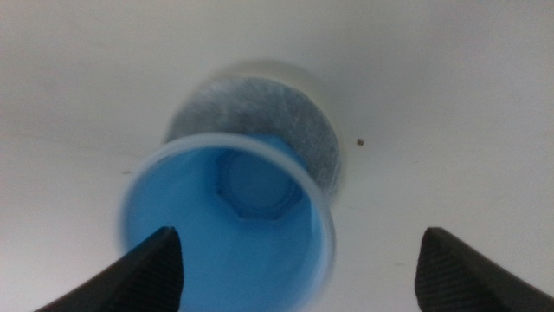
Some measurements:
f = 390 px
**Say the depth of the spot at pixel (486, 89). Report lengths in inches. Roughly is fine.**
7 inches

**Estimate depth: the empty cup at (229, 221). Report lengths in inches. Roughly is fine.**
8 inches

**Estimate the true distance between the spot at pixel (356, 158) and the empty cup at (229, 221). Report lengths in inches. Roughly is fine.**
3 inches

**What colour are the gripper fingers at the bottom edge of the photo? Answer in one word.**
Black

**How much distance lies between the spot at pixel (447, 129) and the spot at pixel (486, 89), point to point in inches? Roughly is fine.**
1 inch

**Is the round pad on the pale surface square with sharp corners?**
No, it's round.

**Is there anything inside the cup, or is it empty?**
The cup looks empty.

